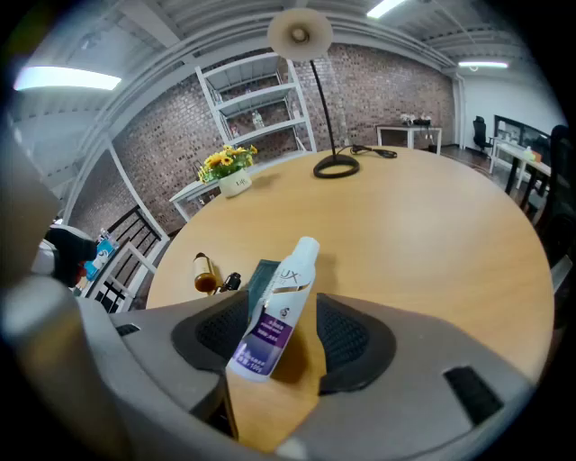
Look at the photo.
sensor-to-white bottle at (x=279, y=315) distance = 0.099 meters
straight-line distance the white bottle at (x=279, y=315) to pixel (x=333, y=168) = 0.461 meters
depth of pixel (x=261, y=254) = 0.212 meters
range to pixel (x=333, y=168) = 0.432 meters
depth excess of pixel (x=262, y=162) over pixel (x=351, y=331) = 1.961 meters
